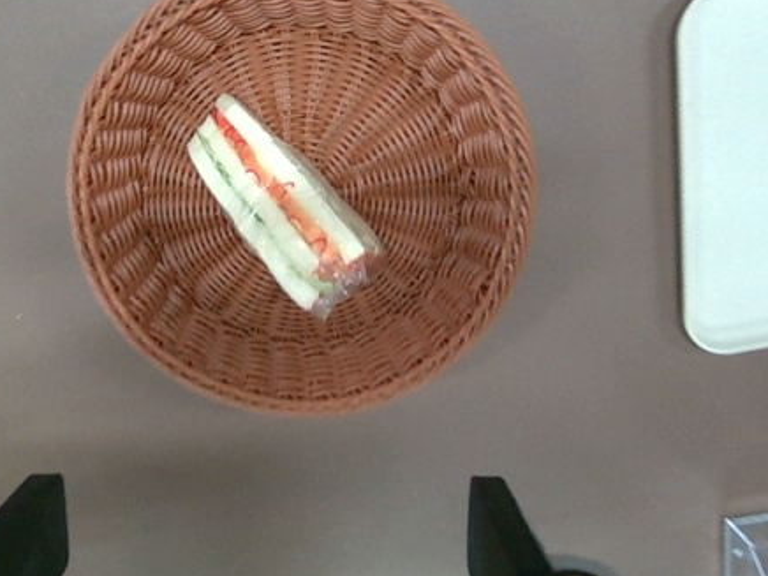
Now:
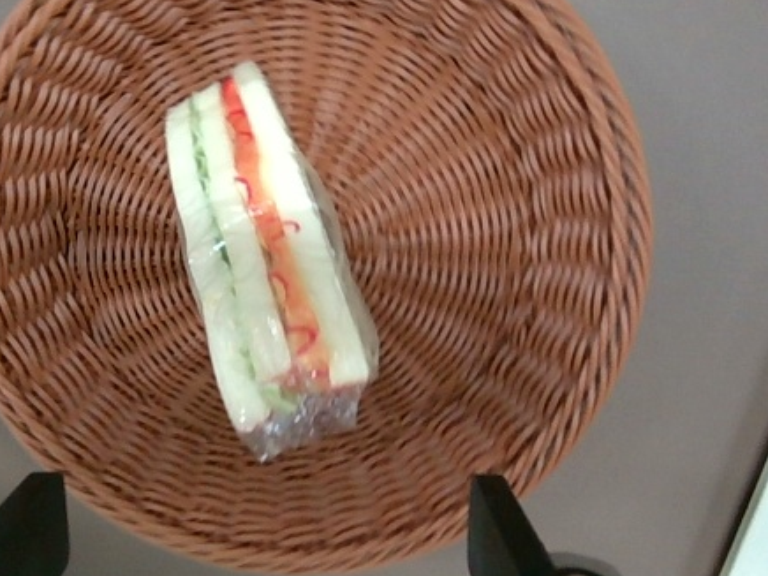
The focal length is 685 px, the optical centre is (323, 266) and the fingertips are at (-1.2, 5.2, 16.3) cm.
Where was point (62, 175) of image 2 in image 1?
[139, 213]
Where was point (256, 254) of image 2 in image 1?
[275, 209]
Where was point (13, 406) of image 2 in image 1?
[173, 363]
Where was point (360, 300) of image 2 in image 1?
[351, 210]
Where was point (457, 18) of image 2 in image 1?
[338, 10]
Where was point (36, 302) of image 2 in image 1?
[157, 298]
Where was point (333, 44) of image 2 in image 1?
[270, 58]
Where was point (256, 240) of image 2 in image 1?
[272, 201]
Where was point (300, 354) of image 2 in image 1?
[321, 254]
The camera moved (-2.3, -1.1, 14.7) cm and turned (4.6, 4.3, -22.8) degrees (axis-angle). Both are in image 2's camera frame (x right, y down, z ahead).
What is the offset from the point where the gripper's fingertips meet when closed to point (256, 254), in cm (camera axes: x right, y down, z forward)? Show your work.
Match in image 1: (275, 209)
Lens distortion: small
Without the rotation = (275, 209) rotated by (-4.6, -4.3, 22.8) degrees = (240, 238)
Parallax in x = 240 - 256 = -16 px
Pixels from centre = 240 - 323 = -83 px
Depth = (focal length * move right - pixels from centre * move ahead) / parallax = (685 * (-2.3) - (-83) * 14.7) / (-16) = (-1575.5 - (-1220.1)) / (-16) = -355.4 / (-16) = 22.2 cm
Right of the camera = (x - centre x) * depth / focal length = (256 - 323) * 22.2 / 685 = -2.2 cm
Down from the camera = (y - centre y) * depth / focal length = (254 - 266) * 22.2 / 685 = -0.4 cm
From the fingertips = (right, down, depth) - fingertips = (-2.2, -0.4, 22.2) - (-1.2, 5.2, 16.3) = (-1.0, -5.6, 5.9) cm
Would closing now pinch that exact spot? no
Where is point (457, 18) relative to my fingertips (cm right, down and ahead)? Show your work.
Match in image 1: (338, 10)
Lens distortion: small
Without the rotation = (338, 10) rotated by (-4.6, -4.3, 22.8) degrees = (373, 85)
Parallax in x = 373 - 457 = -84 px
Pixels from centre = 373 - 323 = 50 px
Depth = (focal length * move right - pixels from centre * move ahead) / parallax = (685 * (-2.3) - 50 * 14.7) / (-84) = (-1575.5 - 735) / (-84) = -2310.5 / (-84) = 27.5 cm
Right of the camera = (x - centre x) * depth / focal length = (457 - 323) * 27.5 / 685 = 5.4 cm
Down from the camera = (y - centre y) * depth / focal length = (18 - 266) * 27.5 / 685 = -10.0 cm
From the fingertips = (right, down, depth) - fingertips = (5.4, -10.0, 27.5) - (-1.2, 5.2, 16.3) = (6.6, -15.2, 11.2) cm
Would closing now pinch that exact spot? no
